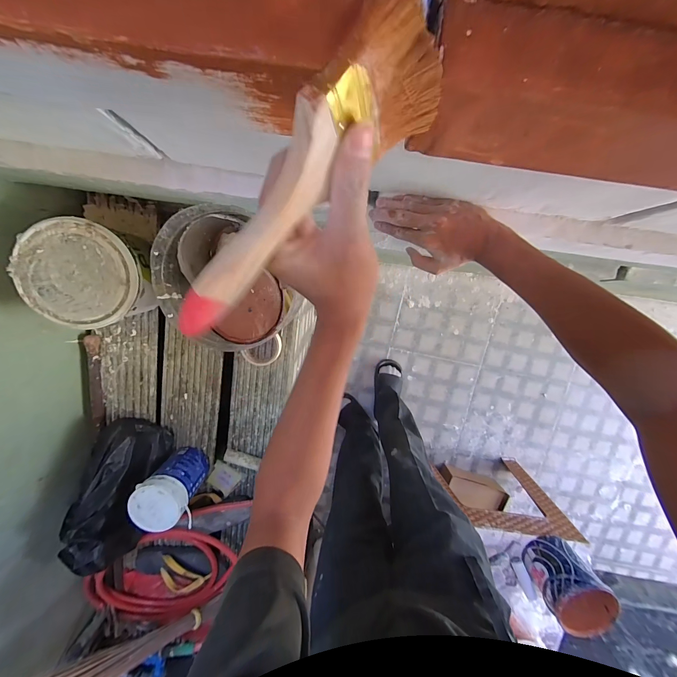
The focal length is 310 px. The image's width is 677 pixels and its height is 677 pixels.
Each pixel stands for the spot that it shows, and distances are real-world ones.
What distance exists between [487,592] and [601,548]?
136.4 cm

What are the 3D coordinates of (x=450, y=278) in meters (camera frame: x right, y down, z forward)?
(0.443, -0.236, 1.210)

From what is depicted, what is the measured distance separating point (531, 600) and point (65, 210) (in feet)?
4.855

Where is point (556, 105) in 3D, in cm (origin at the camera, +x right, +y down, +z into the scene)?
(11.8, -12.6, 16.6)

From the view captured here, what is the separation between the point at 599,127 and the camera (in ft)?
0.571

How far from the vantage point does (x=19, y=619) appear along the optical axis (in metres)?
0.578

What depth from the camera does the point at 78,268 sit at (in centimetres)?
48.7

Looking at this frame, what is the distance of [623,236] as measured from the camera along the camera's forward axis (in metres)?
0.433

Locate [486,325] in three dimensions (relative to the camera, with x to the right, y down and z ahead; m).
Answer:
(0.597, -0.053, 1.234)

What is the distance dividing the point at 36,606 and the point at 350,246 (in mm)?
953

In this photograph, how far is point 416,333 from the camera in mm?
1245

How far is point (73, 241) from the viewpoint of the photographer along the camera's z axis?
0.478 meters

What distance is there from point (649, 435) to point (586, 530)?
160.5 cm

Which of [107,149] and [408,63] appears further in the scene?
[107,149]

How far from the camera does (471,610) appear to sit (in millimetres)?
444

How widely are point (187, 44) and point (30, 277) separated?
0.521 meters

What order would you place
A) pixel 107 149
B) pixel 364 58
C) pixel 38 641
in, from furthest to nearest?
pixel 38 641, pixel 107 149, pixel 364 58

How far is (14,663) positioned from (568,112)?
1138mm

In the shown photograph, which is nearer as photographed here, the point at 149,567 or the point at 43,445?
the point at 43,445

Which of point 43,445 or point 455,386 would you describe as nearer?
point 43,445

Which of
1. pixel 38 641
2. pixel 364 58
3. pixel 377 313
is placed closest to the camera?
pixel 364 58

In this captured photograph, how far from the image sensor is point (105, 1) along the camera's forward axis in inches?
5.97

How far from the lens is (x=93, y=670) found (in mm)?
572
